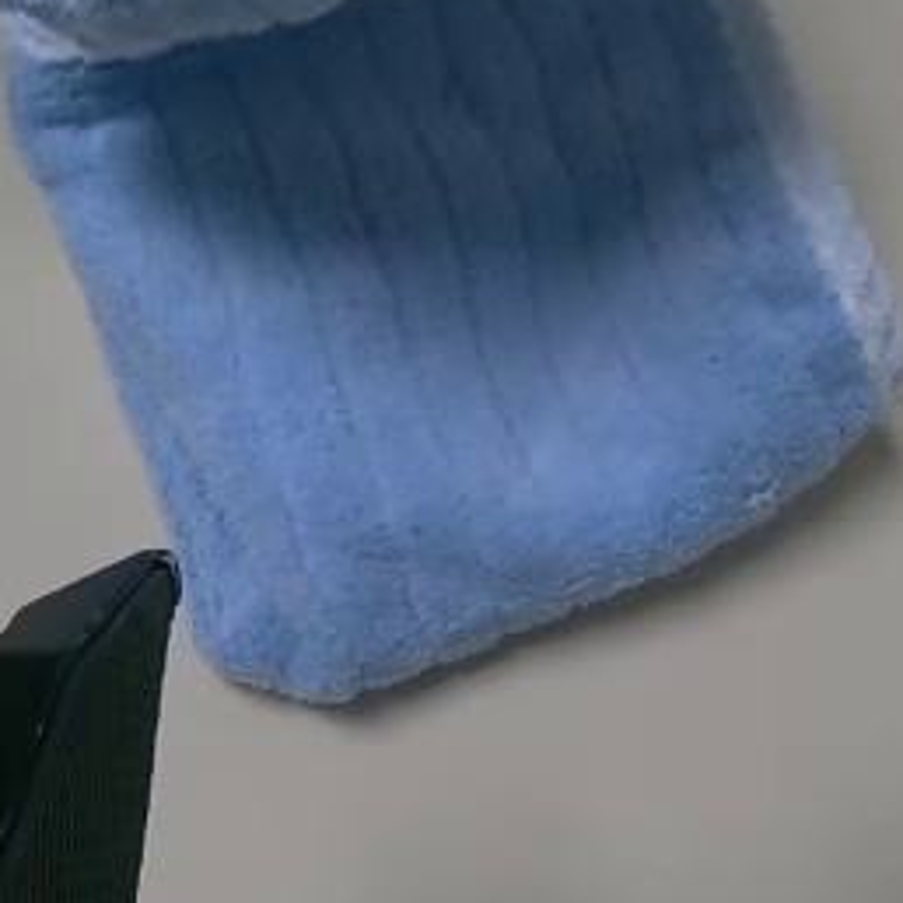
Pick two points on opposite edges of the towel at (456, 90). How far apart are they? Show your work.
Actual size: about 13.2 cm
Endpoints: (53, 210), (757, 2)
Size in the image = sqrt((757 - 53)^2 + (210 - 2)^2) = 734 px
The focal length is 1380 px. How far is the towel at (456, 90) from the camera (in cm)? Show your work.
Depth = focal length * actual size / size in the image = 1380 * 13.2 / 734 = 24.8 cm
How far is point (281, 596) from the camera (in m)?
0.24
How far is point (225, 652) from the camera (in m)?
0.24
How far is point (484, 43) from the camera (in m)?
0.25
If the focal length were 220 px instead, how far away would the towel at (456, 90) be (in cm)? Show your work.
Depth = focal length * actual size / size in the image = 220 * 13.2 / 734 = 4.0 cm
